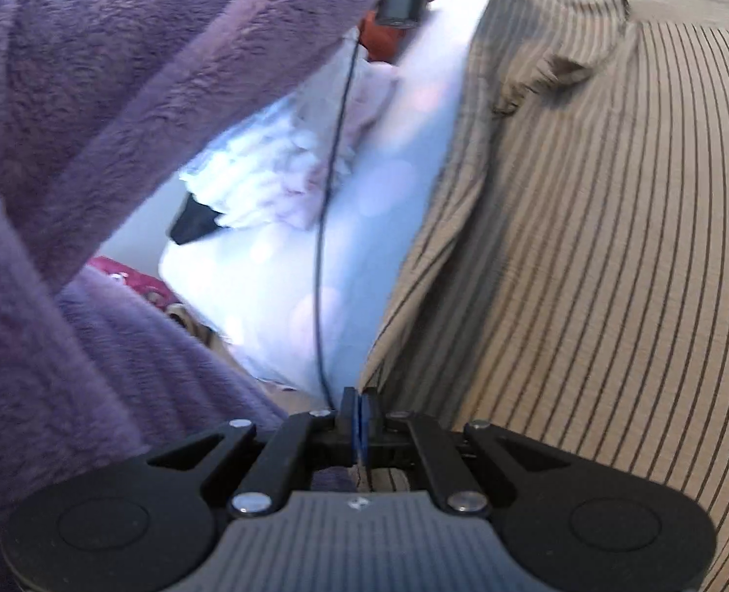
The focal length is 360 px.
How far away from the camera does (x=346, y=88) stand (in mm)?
416

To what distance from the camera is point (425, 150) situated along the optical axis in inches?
13.72

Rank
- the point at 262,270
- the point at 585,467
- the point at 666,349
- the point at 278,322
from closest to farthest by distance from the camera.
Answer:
the point at 585,467
the point at 666,349
the point at 278,322
the point at 262,270

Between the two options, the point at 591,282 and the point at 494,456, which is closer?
the point at 494,456

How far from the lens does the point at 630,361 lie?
159 millimetres

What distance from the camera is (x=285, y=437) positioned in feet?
0.264

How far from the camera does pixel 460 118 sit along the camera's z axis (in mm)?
325

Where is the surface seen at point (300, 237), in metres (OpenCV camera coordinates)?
(-0.074, -0.068, 0.418)

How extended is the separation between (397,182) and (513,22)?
0.977ft

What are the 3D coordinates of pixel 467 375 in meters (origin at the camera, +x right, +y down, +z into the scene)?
(0.065, 0.050, 0.221)

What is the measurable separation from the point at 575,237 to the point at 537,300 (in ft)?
0.173

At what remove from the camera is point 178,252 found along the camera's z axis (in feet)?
2.365

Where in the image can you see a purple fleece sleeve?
(98,102)

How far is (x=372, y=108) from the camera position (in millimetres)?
442

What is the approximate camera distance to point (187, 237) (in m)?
0.652

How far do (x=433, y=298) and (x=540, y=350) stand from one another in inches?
3.56

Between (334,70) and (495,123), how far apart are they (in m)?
0.221

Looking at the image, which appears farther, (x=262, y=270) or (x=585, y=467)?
(x=262, y=270)
